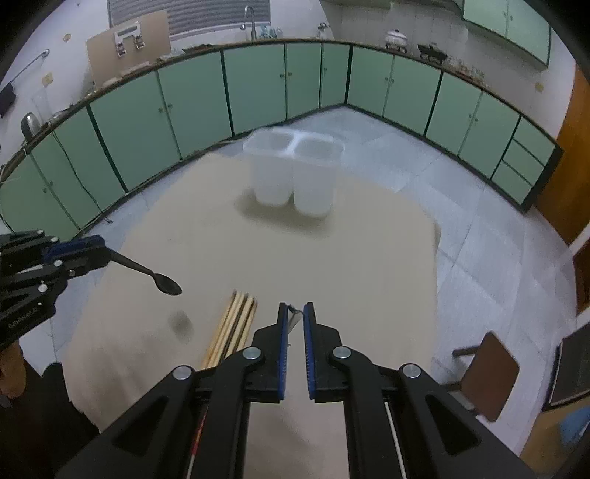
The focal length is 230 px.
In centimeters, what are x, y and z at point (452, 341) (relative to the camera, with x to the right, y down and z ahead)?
(65.6, 37.6, 72.5)

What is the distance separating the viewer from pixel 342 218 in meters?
0.400

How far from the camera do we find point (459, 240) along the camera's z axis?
1029mm

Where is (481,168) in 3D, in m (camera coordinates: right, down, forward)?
(1.618, -0.716, 1.373)

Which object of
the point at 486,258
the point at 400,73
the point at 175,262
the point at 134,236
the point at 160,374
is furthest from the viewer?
the point at 400,73

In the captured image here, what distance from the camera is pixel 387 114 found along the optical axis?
1.803 m

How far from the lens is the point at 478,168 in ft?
4.586

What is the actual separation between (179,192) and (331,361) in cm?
49.2

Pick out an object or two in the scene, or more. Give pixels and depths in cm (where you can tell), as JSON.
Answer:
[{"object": "silver spoon", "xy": [294, 319]}, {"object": "beige table", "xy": [350, 265], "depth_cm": 34.4}, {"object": "brown stool", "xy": [487, 369]}, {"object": "white two-compartment holder", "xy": [295, 173], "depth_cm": 33.0}]

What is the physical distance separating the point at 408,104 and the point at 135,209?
2.345 metres

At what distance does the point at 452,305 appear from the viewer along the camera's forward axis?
0.818m

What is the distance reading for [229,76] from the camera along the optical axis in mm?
1127

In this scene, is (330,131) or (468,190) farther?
(330,131)

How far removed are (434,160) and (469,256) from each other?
3.145 ft

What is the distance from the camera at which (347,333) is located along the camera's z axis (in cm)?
28.3

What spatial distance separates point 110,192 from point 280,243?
4.604 feet

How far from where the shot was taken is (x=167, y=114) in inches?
41.00

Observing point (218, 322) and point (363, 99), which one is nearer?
point (218, 322)
